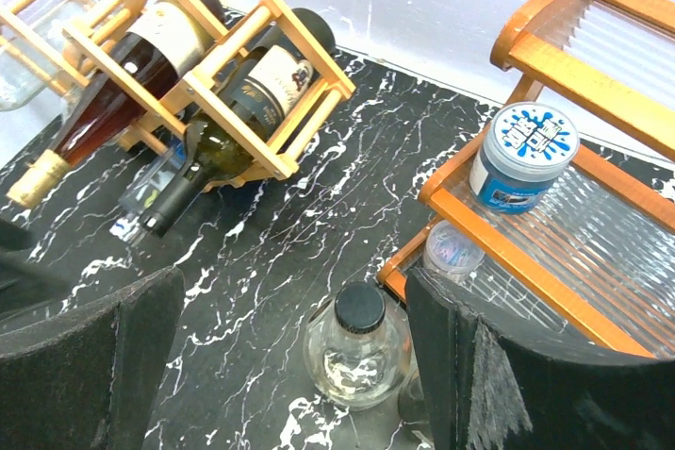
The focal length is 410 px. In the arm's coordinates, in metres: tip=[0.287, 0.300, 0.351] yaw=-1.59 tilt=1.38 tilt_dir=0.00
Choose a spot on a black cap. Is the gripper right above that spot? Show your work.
Black cap: pixel (358, 301)
Spot straight below the gripper: (329, 367)
Offset right in the picture ≈ 0.025 m
Offset up in the picture ≈ 0.016 m
Picture right, in the arm's axes = (cos(yaw), sin(yaw)) = (cos(-1.59), sin(-1.59)) = (-0.019, -1.000)
Picture up, in the arm's axes = (-sin(yaw), cos(yaw)) = (1.000, -0.019)
Move = offset right * picture right + offset up * picture up = 0.025 * (-0.019, -1.000) + 0.016 * (1.000, -0.019) = (0.016, -0.025) m
Goal = tip + move = (0.287, 0.300) + (0.016, -0.025) = (0.303, 0.275) m
Distance to move = sqrt(0.016^2 + (-0.025)^2) = 0.030 m
Lined up (within 0.02 m)? 0.030 >= 0.02, so no
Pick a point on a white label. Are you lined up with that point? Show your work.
White label: pixel (284, 73)
Spot straight below the gripper: (329, 367)
Offset right in the picture ≈ -0.034 m
Offset up in the picture ≈ 0.282 m
Picture right, in the arm's axes = (cos(yaw), sin(yaw)) = (cos(-1.59), sin(-1.59)) = (-0.019, -1.000)
Picture up, in the arm's axes = (-sin(yaw), cos(yaw)) = (1.000, -0.019)
Move = offset right * picture right + offset up * picture up = -0.034 * (-0.019, -1.000) + 0.282 * (1.000, -0.019) = (0.283, 0.029) m
Goal = tip + move = (0.287, 0.300) + (0.283, 0.029) = (0.570, 0.329) m
Distance to move = sqrt(0.283^2 + 0.029^2) = 0.284 m
Lined up (within 0.02 m)? 0.284 >= 0.02, so no
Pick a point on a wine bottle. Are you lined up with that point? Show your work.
Wine bottle: pixel (161, 48)
Spot straight below the gripper: (329, 367)
Offset right in the picture ≈ -0.175 m
Offset up in the picture ≈ 0.340 m
Picture right, in the arm's axes = (cos(yaw), sin(yaw)) = (cos(-1.59), sin(-1.59)) = (-0.019, -1.000)
Picture up, in the arm's axes = (-sin(yaw), cos(yaw)) = (1.000, -0.019)
Move = offset right * picture right + offset up * picture up = -0.175 * (-0.019, -1.000) + 0.340 * (1.000, -0.019) = (0.343, 0.169) m
Goal = tip + move = (0.287, 0.300) + (0.343, 0.169) = (0.630, 0.469) m
Distance to move = sqrt(0.343^2 + 0.169^2) = 0.382 m
Lined up (within 0.02 m)? 0.382 >= 0.02, so no
